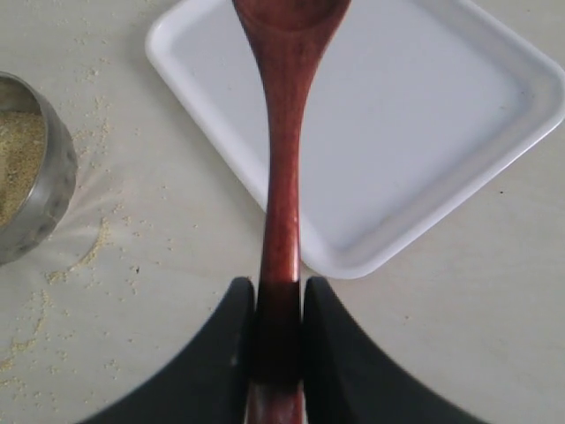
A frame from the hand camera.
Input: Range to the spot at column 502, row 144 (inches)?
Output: 10.7 inches
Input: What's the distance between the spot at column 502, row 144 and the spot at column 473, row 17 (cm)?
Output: 9.6 centimetres
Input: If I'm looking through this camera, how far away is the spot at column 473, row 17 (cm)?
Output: 30.3 centimetres
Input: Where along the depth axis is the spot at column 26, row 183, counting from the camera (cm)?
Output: 29.0 centimetres
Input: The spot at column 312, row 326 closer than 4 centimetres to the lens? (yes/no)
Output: no
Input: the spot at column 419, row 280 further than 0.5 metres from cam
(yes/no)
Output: no
